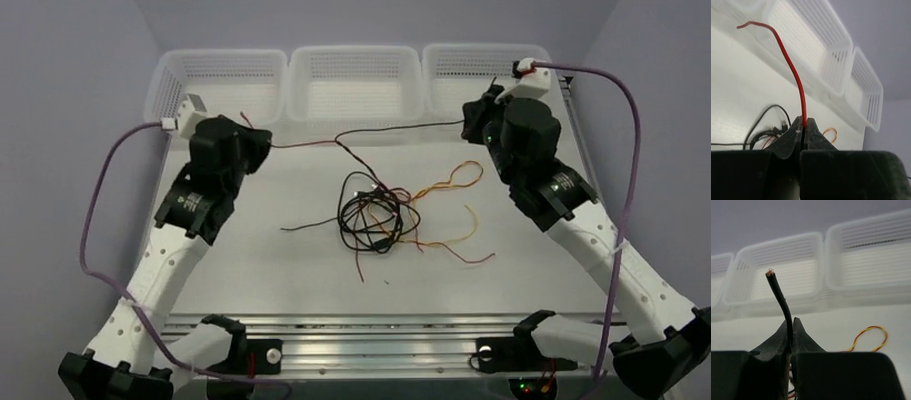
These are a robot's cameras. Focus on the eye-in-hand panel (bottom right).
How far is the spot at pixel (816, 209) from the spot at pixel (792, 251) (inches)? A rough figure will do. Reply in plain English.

Straight line: 7 inches.

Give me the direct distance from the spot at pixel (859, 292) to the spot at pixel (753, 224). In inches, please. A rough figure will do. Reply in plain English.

About 17 inches, straight-line.

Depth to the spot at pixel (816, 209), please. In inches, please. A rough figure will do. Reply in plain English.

It's roughly 20 inches from the lens.

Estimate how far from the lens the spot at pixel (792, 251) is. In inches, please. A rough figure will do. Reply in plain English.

It's about 25 inches away.

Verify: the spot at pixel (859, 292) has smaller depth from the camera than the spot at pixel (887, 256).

Yep

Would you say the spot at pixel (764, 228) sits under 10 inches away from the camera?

Nope

